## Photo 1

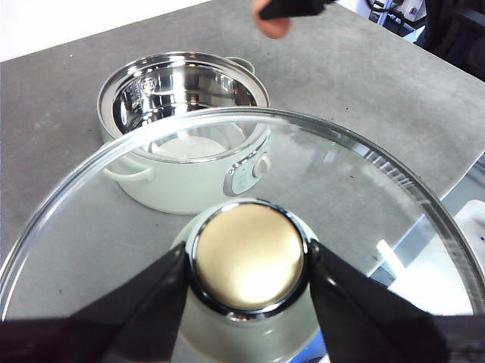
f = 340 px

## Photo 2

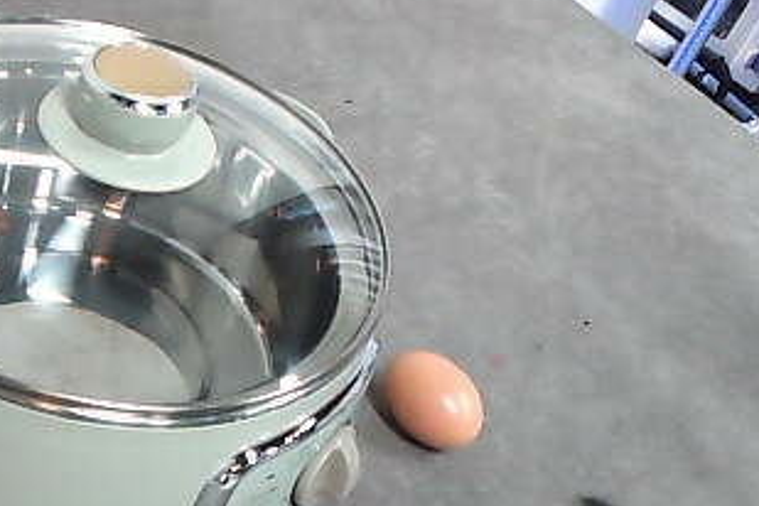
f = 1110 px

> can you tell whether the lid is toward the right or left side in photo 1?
left
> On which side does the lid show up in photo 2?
left
